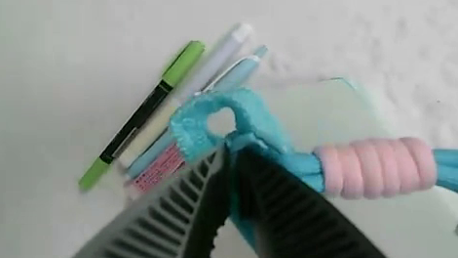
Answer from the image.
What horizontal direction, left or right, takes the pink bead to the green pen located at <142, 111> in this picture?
left
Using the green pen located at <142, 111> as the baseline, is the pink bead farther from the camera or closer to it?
closer
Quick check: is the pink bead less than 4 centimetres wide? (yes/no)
Yes
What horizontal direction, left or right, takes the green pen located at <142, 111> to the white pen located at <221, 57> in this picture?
right
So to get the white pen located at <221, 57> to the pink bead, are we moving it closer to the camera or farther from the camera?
closer
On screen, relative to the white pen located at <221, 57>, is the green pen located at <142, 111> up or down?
down
